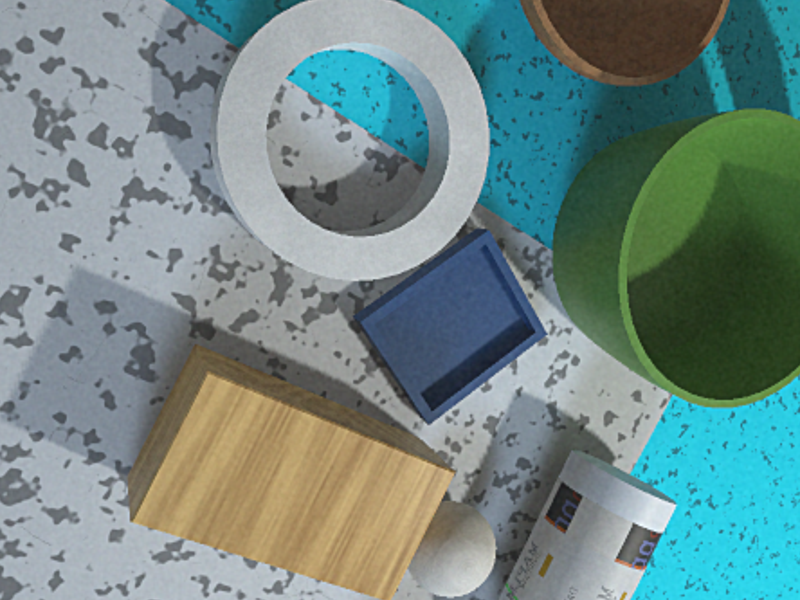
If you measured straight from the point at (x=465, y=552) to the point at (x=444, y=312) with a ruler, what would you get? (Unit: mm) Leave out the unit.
107
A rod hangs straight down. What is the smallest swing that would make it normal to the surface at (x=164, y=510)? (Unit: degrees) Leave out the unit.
0
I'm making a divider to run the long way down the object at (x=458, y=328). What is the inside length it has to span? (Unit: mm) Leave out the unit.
62
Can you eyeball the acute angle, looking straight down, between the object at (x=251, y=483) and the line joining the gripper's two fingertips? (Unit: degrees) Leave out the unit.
27
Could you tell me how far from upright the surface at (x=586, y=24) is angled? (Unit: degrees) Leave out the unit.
90
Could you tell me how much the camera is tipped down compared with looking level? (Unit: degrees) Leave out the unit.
68
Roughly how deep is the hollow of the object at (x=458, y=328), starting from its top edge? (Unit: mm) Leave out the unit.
8
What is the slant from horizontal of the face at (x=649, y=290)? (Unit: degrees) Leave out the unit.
0
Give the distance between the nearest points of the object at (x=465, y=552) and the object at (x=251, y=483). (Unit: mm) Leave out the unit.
8
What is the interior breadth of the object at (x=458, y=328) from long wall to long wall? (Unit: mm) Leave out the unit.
51
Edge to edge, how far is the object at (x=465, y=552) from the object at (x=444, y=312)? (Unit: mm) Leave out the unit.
38
